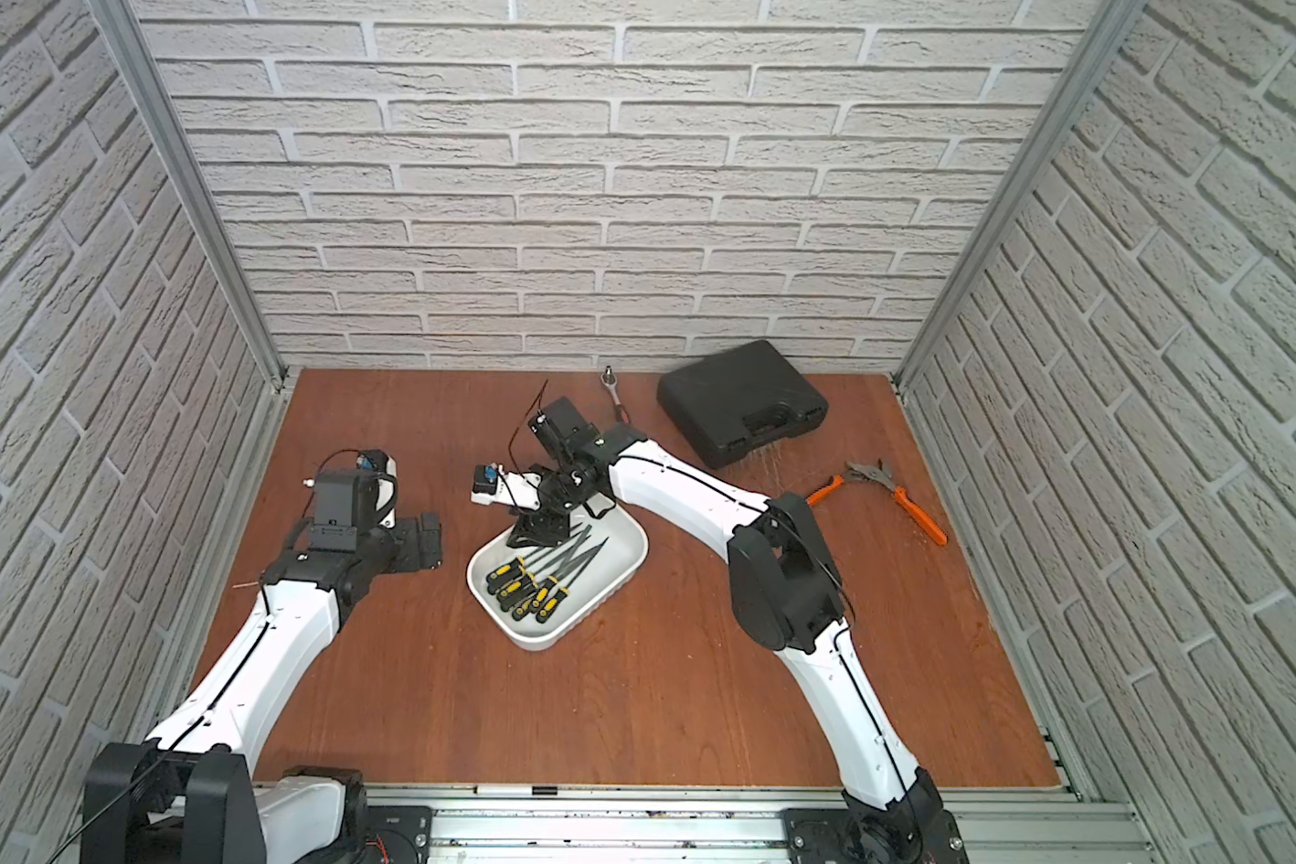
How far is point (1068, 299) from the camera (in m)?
0.876
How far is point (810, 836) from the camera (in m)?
0.757
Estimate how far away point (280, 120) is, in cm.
90.6
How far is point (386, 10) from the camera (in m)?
0.803
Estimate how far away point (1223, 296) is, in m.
0.666
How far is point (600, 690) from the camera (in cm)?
87.3
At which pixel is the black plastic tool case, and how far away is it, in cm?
(728, 406), 113.9 cm
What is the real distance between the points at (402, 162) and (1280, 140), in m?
0.965
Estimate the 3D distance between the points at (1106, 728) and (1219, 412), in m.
0.414
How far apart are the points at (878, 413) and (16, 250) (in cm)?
123.6
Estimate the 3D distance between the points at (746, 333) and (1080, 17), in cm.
59.1
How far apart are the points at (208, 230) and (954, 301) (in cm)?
119.5
